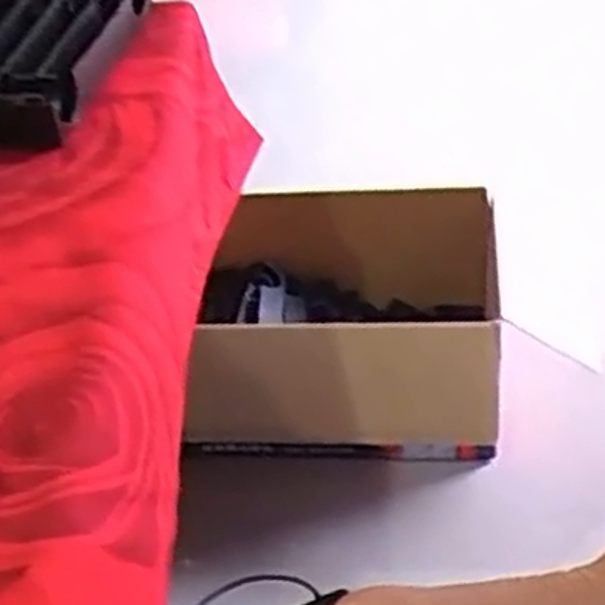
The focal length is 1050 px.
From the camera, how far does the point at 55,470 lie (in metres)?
0.41

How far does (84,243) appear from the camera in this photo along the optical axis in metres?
0.53

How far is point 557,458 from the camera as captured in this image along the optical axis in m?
1.05

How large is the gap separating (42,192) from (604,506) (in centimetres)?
72.9

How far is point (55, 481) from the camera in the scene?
1.318ft

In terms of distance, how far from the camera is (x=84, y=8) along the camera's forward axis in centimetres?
69.5

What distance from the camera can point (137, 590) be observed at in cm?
41.2

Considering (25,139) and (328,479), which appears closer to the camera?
(25,139)

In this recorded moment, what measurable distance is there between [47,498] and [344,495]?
2.516 ft

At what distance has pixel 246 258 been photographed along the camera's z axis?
1159 millimetres

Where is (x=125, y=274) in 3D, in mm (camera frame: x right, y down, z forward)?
(-86, -13, 508)

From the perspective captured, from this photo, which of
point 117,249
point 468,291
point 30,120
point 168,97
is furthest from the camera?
point 468,291

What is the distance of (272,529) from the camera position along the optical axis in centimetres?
111.2

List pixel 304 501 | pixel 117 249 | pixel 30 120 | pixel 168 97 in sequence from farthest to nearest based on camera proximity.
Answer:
pixel 304 501, pixel 168 97, pixel 30 120, pixel 117 249

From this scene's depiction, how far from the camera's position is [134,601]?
0.41m

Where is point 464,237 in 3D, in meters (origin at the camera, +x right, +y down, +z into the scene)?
(0.182, -0.073, 1.196)

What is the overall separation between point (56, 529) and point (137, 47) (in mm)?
391

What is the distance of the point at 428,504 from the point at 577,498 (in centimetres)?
15.6

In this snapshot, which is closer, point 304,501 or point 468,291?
point 304,501

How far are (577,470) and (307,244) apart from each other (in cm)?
37.3

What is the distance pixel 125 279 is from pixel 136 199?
0.06 metres

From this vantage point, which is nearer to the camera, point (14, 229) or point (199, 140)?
point (14, 229)

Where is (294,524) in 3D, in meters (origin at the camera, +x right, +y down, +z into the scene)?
(-0.008, 0.238, 1.117)
